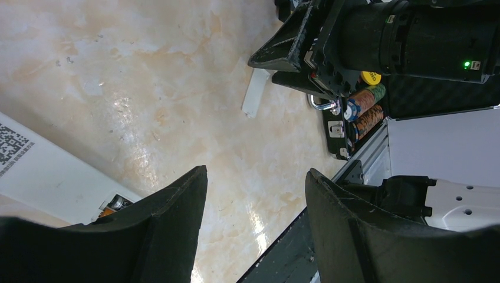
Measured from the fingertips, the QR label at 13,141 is 5.2 inches away.
